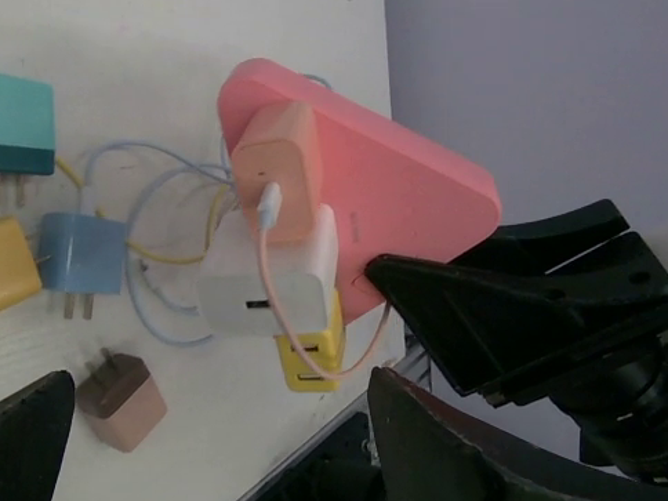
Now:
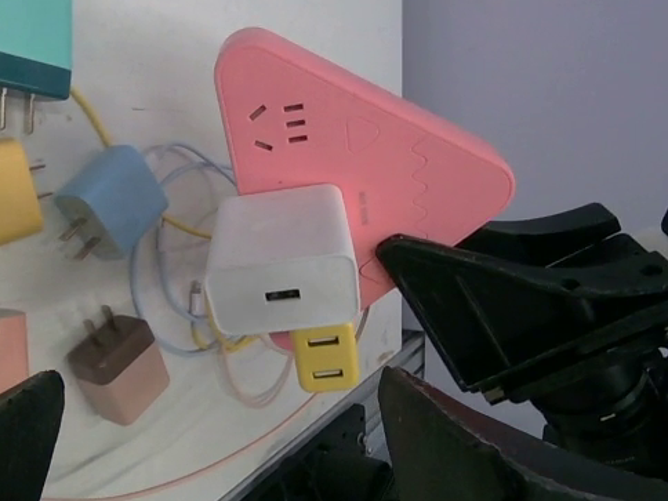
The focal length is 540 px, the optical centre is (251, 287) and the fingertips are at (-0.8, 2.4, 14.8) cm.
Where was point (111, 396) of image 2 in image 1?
[113, 428]
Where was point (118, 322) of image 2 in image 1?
[116, 360]
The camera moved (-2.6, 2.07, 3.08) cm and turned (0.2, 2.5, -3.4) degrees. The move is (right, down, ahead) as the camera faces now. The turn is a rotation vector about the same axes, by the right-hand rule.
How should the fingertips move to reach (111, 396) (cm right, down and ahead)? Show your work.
In image 1: (113, 428)
Lens distortion: small
Without the rotation = (113, 428) rotated by (-0.2, -2.5, 3.4) degrees = (79, 423)
Shift in x = 79 - 111 = -32 px
Pixels from centre = 79 - 251 = -172 px
Depth = (focal length * move right - pixels from centre * move ahead) / shift = (540 * (-2.6) - (-172) * 3.08) / (-32) = (-1404 - (-529.76)) / (-32) = -874.24 / (-32) = 27.3 cm
Right of the camera = (x - centre x) * depth / focal length = (111 - 251) * 27.3 / 540 = -7.1 cm
Down from the camera = (y - centre y) * depth / focal length = (396 - 287) * 27.3 / 540 = 5.5 cm
From the fingertips = (right, down, depth) - fingertips = (-7.1, 5.5, 27.3) - (-0.8, 2.4, 14.8) = (-6.3, 3.1, 12.5) cm
Would closing now pinch that exact spot? no
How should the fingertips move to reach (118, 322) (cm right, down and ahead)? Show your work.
In image 1: (116, 360)
Lens distortion: small
Without the rotation = (116, 360) rotated by (-0.2, -2.5, 3.4) degrees = (86, 354)
Shift in x = 86 - 118 = -32 px
Pixels from centre = 86 - 251 = -165 px
Depth = (focal length * move right - pixels from centre * move ahead) / shift = (540 * (-2.6) - (-165) * 3.08) / (-32) = (-1404 - (-508.2)) / (-32) = -895.8 / (-32) = 28.0 cm
Right of the camera = (x - centre x) * depth / focal length = (118 - 251) * 28.0 / 540 = -6.9 cm
Down from the camera = (y - centre y) * depth / focal length = (322 - 287) * 28.0 / 540 = 1.8 cm
From the fingertips = (right, down, depth) - fingertips = (-6.9, 1.8, 28.0) - (-0.8, 2.4, 14.8) = (-6.1, -0.6, 13.2) cm
Would closing now pinch that exact spot? no
